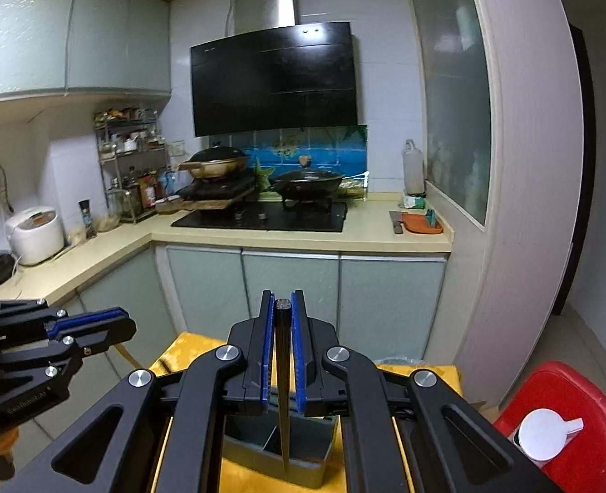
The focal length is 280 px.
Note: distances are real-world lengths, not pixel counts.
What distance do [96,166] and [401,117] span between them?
1.563 m

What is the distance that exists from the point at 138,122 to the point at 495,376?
199.8 centimetres

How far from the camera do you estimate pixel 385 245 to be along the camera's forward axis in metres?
0.903

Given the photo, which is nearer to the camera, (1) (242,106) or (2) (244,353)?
(2) (244,353)

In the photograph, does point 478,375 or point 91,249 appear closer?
point 478,375

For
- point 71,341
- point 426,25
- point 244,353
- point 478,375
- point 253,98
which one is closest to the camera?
point 244,353

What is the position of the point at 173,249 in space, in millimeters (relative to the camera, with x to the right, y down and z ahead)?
(-544, 16, 1092)

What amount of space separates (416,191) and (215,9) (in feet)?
4.923

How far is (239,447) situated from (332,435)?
4.73 inches

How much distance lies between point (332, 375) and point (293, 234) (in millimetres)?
927

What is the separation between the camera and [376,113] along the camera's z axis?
4.043 feet

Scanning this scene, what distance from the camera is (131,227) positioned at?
1149 millimetres

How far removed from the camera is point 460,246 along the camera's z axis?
77.4 cm

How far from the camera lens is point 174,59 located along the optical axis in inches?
50.19

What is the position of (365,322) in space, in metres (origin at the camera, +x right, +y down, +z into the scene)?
(0.244, 0.297, 1.043)

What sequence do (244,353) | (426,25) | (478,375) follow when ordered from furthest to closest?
(426,25) > (478,375) > (244,353)

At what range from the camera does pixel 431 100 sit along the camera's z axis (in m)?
1.038

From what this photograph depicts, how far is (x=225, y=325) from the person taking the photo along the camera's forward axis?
119.5cm

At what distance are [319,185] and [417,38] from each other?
940 mm

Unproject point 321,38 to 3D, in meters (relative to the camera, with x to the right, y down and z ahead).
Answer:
(0.104, -0.939, 1.016)

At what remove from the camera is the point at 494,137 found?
19.33 inches

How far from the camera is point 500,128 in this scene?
0.466 m

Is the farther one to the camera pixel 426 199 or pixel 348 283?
pixel 426 199
